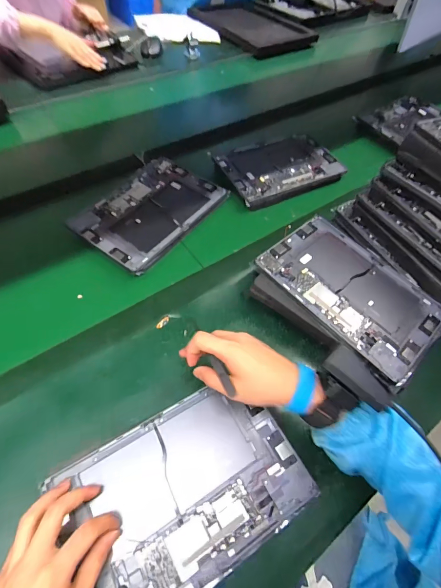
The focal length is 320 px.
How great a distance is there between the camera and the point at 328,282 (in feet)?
1.572

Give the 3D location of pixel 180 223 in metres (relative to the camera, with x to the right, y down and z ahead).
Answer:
(-0.071, -0.126, 0.563)

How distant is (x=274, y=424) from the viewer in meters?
0.386

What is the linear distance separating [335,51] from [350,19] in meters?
0.205

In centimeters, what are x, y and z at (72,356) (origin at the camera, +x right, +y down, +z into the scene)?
(-20.2, 8.6, 43.7)

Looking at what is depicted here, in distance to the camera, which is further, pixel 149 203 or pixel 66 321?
pixel 149 203

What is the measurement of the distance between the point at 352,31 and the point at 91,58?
105.0 cm

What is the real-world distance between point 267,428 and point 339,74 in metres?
1.382

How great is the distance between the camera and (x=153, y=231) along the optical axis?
1.813ft

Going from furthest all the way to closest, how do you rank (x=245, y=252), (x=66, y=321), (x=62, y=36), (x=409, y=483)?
1. (x=62, y=36)
2. (x=245, y=252)
3. (x=66, y=321)
4. (x=409, y=483)

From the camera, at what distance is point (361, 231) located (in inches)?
21.92

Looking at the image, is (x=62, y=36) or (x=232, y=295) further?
(x=62, y=36)

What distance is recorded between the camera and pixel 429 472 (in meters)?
0.290

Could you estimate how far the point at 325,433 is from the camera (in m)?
0.330

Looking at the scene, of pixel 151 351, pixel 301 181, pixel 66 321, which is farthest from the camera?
pixel 301 181

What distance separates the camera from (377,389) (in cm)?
30.5

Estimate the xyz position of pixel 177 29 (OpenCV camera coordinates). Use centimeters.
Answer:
(-14.6, -89.5, 107.9)

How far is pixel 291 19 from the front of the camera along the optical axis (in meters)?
1.169

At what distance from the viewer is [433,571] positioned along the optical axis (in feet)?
0.925

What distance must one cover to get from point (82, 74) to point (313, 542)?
1.116 metres

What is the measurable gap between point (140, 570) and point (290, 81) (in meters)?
1.543

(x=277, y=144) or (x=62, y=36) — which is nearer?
(x=277, y=144)

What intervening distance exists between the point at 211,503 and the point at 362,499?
0.591ft
